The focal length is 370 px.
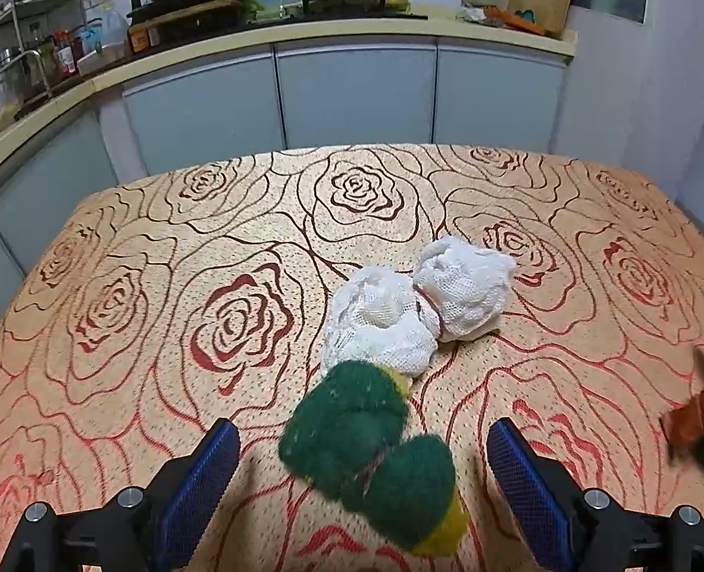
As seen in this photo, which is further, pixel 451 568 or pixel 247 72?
pixel 247 72

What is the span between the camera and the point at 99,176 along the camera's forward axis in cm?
69.0

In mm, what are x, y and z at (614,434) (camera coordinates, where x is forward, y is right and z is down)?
(126, 120, 64)

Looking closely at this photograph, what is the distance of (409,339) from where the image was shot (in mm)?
141

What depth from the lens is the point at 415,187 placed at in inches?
10.72

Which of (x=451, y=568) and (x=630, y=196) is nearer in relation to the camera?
(x=451, y=568)

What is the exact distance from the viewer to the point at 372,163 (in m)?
0.301

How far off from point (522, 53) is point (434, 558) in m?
1.005

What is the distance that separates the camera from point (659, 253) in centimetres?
21.7

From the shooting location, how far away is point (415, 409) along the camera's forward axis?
0.145m

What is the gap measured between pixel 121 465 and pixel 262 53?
0.803 m

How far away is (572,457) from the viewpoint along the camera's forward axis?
0.398 feet

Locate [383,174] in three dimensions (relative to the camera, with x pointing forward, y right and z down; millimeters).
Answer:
(289, 25, -91)

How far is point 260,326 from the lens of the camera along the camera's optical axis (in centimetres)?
18.0

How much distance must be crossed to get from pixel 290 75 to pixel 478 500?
83.5cm

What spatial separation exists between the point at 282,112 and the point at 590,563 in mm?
886

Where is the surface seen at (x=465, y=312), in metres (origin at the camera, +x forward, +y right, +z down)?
(0.142, 0.045, 0.010)

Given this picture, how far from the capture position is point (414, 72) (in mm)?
745

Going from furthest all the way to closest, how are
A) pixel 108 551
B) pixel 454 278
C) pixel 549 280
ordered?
1. pixel 549 280
2. pixel 454 278
3. pixel 108 551

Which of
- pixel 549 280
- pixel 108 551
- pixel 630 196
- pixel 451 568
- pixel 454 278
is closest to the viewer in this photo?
pixel 108 551

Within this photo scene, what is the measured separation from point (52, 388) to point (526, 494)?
0.234m

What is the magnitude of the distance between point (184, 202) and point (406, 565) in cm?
29.5

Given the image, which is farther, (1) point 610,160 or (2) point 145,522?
(1) point 610,160
